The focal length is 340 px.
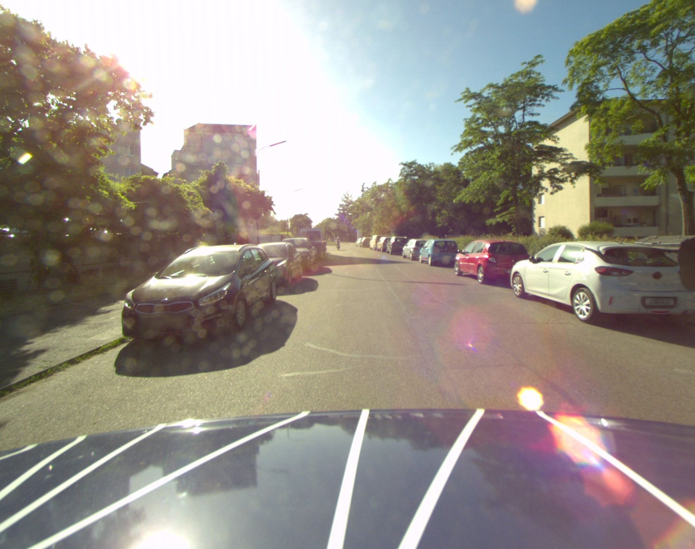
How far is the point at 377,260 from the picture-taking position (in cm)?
2384

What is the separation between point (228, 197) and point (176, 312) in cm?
1839

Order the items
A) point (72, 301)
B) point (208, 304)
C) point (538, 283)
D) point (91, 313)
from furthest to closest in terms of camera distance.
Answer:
point (72, 301) → point (91, 313) → point (538, 283) → point (208, 304)

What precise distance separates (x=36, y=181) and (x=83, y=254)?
17.9ft

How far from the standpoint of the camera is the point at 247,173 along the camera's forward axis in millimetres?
48017

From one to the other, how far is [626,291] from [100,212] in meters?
14.7

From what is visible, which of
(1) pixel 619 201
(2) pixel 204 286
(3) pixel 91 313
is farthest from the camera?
(1) pixel 619 201

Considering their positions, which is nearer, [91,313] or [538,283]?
[538,283]

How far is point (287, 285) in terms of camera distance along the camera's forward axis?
11.2 meters

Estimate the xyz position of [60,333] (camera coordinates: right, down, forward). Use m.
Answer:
(-5.15, 1.02, 6.58)

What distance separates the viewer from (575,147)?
3050 cm

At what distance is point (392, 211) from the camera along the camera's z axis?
159 ft

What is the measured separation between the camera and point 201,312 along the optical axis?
18.1 ft

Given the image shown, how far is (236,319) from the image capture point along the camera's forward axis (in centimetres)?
598

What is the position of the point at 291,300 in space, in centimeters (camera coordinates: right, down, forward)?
(-150, 67, 964)

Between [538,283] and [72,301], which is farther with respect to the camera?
[72,301]

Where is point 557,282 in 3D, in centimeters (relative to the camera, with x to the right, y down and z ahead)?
(424, 16, 663)

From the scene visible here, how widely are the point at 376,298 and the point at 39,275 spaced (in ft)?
29.0

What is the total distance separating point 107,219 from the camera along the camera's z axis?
12.4m

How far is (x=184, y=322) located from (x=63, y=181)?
7526mm

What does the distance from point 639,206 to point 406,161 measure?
1156 inches

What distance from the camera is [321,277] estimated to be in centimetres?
1473

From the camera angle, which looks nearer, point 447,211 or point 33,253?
point 33,253
